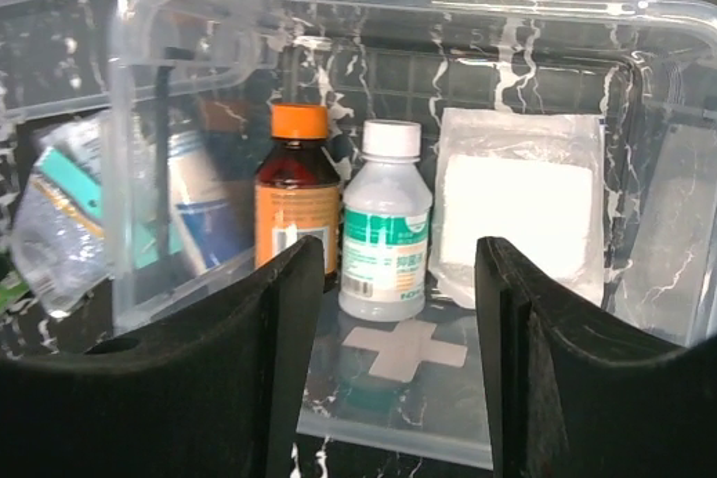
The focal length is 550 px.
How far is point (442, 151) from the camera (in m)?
0.287
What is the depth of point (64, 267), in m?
0.333
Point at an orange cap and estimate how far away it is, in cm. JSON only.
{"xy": [293, 120], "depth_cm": 27.2}
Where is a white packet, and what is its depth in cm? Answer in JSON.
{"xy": [520, 180], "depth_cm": 27.4}
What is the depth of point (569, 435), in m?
0.061
